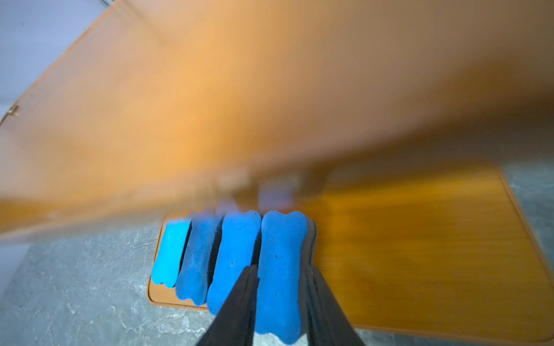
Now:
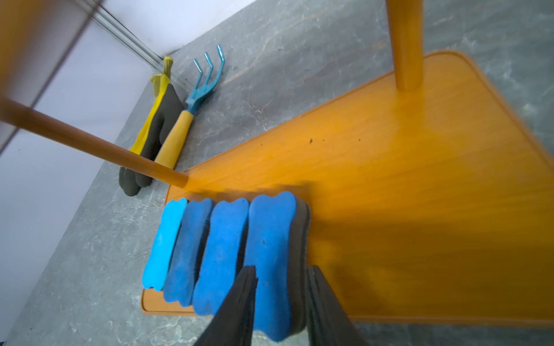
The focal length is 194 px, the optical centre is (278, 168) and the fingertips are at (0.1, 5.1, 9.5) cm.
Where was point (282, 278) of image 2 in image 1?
[294, 291]
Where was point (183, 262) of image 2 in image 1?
[195, 264]
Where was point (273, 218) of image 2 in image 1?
[285, 235]
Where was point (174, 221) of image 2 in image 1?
[182, 222]
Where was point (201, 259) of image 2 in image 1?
[214, 264]
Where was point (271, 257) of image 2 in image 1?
[284, 271]
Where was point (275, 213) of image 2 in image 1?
[287, 230]
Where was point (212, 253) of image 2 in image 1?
[225, 259]
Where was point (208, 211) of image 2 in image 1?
[219, 218]
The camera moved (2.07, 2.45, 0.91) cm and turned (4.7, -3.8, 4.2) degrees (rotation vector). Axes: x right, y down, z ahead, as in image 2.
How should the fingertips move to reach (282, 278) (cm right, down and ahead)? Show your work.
Same point in image 1: (294, 291)
Lens distortion: small
With the camera's turn undone = (294, 291) rotated by (-4.7, 3.8, -4.2) degrees = (319, 314)
Shift in x = 319 - 282 = 37 px
Pixels from centre = 319 - 278 = 41 px
Depth = (focal length * move right - pixels from centre * move ahead) / shift = (194 * 2.07 - 41 * 0.91) / 37 = (401.58 - 37.31) / 37 = 364.27 / 37 = 9.8 cm
Right of the camera: about 0.2 cm
Down from the camera: about 5.2 cm
Offset = (right, down, depth) - fingertips = (0.2, 5.2, 9.8) - (0.1, 5.1, 9.5) = (0.1, 0.1, 0.3) cm
Would the fingertips close on that exact spot? yes
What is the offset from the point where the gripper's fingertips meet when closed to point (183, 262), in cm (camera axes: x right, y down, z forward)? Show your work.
Same point in image 1: (195, 264)
Lens distortion: small
With the camera's turn undone = (195, 264) rotated by (-4.7, 3.8, -4.2) degrees = (214, 288)
Shift in x = 214 - 183 = 31 px
Pixels from centre = 214 - 278 = -64 px
Depth = (focal length * move right - pixels from centre * move ahead) / shift = (194 * 2.07 - (-64) * 0.91) / 31 = (401.58 - (-58.24)) / 31 = 459.82 / 31 = 14.8 cm
Right of the camera: about -7.3 cm
Down from the camera: about 6.7 cm
Offset = (right, down, depth) - fingertips = (-7.3, 6.7, 14.8) - (0.1, 5.1, 9.5) = (-7.4, 1.6, 5.3) cm
Would the fingertips close on that exact spot? no
